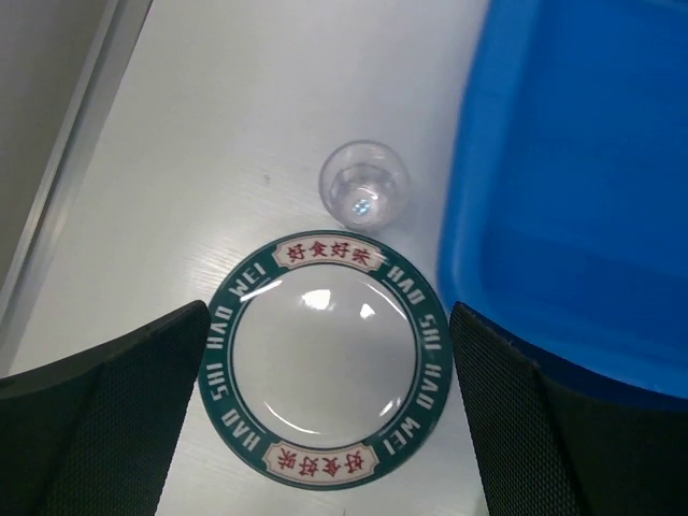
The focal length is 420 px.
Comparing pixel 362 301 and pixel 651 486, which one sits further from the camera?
pixel 362 301

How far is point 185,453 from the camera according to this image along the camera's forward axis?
0.339 metres

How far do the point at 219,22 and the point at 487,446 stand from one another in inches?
15.88

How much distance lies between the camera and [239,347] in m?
0.340

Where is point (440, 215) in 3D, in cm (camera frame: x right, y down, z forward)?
(8.1, -3.9, 35.5)

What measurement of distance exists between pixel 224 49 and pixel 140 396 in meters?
0.356

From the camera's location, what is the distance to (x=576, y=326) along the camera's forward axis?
0.344 metres

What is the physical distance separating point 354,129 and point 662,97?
10.51 inches

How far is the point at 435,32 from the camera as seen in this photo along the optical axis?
14.61 inches

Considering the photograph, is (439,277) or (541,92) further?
(541,92)

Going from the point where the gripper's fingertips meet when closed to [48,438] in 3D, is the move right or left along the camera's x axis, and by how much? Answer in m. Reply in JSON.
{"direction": "left", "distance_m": 0.042}

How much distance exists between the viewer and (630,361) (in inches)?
8.20

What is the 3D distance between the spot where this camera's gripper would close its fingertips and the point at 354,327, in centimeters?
19.7

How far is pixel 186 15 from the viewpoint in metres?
0.376

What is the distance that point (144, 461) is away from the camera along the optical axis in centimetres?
10.1

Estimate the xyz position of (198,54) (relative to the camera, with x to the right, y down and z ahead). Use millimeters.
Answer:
(-130, -185, 372)

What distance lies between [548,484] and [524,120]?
345 millimetres

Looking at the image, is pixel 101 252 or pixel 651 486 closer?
pixel 651 486

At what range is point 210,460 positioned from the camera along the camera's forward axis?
0.339 m

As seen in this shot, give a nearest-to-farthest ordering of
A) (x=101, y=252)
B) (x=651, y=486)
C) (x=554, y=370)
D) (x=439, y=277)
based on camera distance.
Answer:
(x=651, y=486)
(x=554, y=370)
(x=439, y=277)
(x=101, y=252)

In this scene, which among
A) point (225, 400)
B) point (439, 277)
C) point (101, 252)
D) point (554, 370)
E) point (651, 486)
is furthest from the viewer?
point (101, 252)

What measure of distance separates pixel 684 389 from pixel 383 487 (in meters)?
0.223

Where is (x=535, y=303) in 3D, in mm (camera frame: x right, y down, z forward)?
(158, 34, 346)

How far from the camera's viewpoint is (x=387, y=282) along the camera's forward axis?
34.1 cm

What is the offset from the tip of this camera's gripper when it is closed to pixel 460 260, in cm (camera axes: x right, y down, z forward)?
(6.4, -1.7, 5.9)

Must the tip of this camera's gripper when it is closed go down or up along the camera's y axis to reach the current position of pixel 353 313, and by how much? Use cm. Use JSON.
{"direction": "down", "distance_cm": 2.5}
